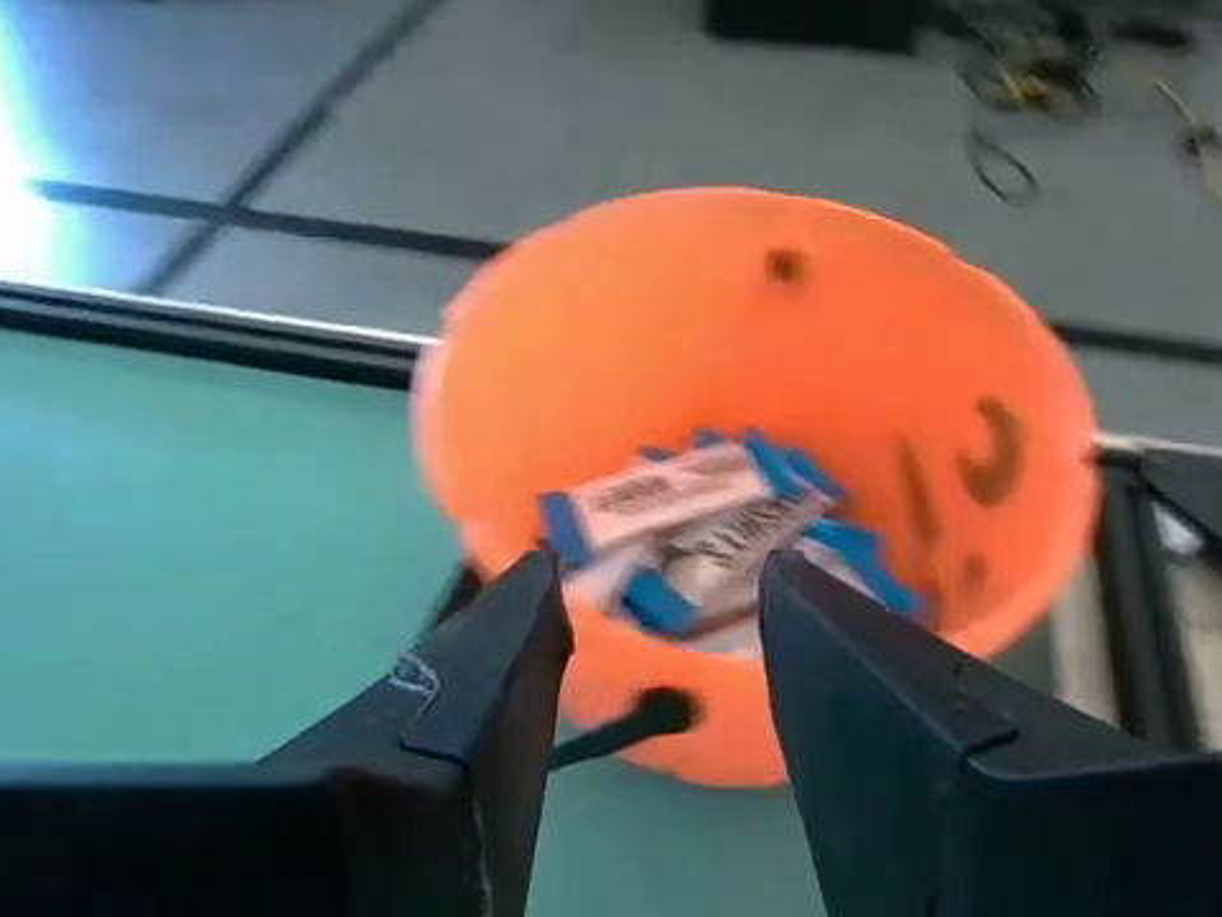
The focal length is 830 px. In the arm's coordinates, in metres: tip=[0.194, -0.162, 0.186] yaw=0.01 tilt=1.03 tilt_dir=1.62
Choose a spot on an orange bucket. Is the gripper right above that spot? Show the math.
Orange bucket: pixel (653, 319)
Spot straight below the gripper: below the image
Offset right in the image ≈ 0.002 m
Offset up in the image ≈ 0.170 m
Image right, in the arm's axes = (cos(yaw), sin(yaw)) = (cos(0.01), sin(0.01)) = (1.000, 0.010)
Image up, in the arm's axes = (-sin(yaw), cos(yaw)) = (-0.010, 1.000)
Move = offset right × image right + offset up × image up = 0.002 × (1.000, 0.010) + 0.170 × (-0.010, 1.000) = (0.000, 0.170) m
Target = tip + move = (0.194, -0.162) + (0.000, 0.170) = (0.194, 0.008) m
Length of the move = √(0.000² + 0.170²) = 0.170 m
Lined up (within 0.02 m)? 0.170 ≥ 0.02, so no
